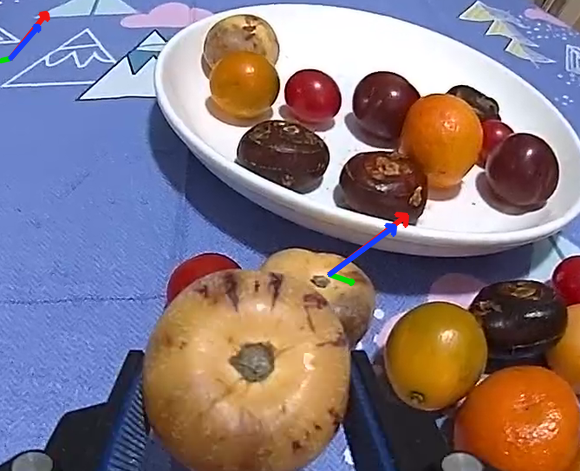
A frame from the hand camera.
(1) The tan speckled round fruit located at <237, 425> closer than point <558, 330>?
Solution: yes
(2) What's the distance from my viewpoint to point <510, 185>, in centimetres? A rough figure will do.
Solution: 26 cm
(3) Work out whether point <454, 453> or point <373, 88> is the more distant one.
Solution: point <373, 88>
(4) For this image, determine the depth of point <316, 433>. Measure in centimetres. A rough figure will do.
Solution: 10 cm
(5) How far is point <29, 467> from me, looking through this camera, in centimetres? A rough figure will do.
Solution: 7 cm
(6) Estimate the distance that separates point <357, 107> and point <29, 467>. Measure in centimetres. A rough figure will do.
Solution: 26 cm
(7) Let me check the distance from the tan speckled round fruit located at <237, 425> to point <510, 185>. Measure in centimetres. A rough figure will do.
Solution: 21 cm
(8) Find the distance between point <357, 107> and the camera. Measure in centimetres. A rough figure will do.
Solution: 29 cm
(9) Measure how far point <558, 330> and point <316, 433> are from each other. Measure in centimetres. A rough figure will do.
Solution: 14 cm
